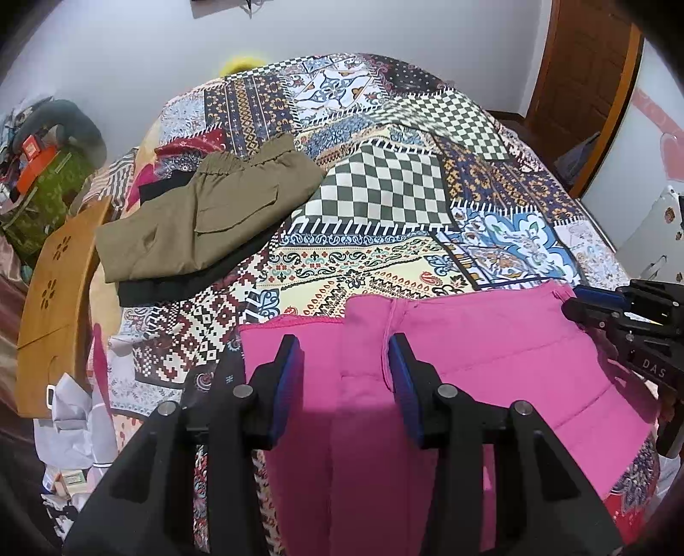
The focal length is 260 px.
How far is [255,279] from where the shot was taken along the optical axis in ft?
0.779

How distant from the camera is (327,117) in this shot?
0.441 metres

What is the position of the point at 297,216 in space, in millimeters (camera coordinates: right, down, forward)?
(-39, -51, 221)

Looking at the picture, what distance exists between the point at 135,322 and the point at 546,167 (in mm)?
2021

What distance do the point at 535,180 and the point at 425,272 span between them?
0.355 meters

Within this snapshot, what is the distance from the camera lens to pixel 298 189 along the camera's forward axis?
28.6cm

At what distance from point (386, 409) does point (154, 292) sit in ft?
0.992

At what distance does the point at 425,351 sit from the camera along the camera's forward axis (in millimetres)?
127

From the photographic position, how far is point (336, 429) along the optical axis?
0.328 feet

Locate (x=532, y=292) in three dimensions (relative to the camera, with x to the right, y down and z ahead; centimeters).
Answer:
(14.4, 1.3, 16.2)

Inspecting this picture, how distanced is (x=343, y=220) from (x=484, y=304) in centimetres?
13.8

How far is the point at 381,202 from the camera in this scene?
246mm

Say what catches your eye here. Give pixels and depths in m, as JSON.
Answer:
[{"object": "bed", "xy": [385, 205], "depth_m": 0.250}]

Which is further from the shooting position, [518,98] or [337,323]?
[518,98]

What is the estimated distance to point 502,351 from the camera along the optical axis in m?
0.125

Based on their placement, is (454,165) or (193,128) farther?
(193,128)

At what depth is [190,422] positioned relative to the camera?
6.3 centimetres

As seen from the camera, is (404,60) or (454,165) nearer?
(454,165)
